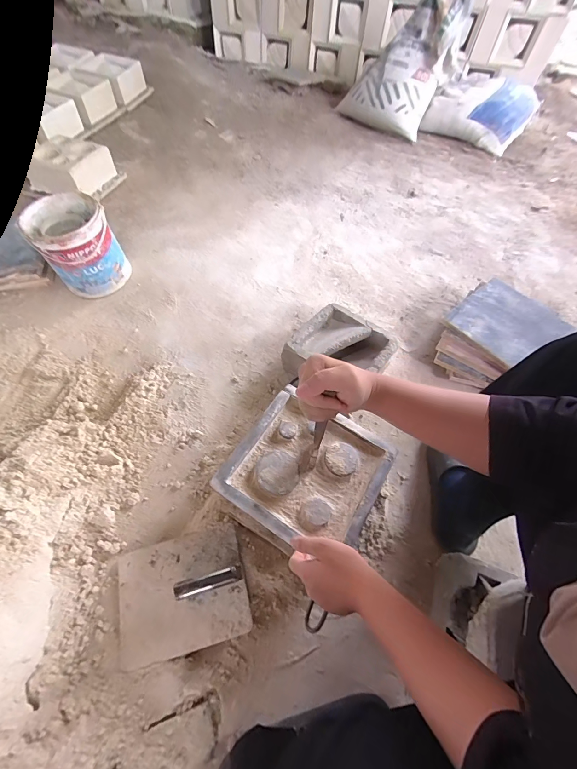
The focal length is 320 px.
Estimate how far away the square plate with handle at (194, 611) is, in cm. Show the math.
Opposite edges: (118, 621), (246, 583)
Physical span ≈ 21.3 cm
Span in pixels = √((246 − 118)² + (621 − 583)²) = 134 px
Depth = focal length × physical span ÷ span in pixels = 320 × 21.3 ÷ 134 = 50.9 cm
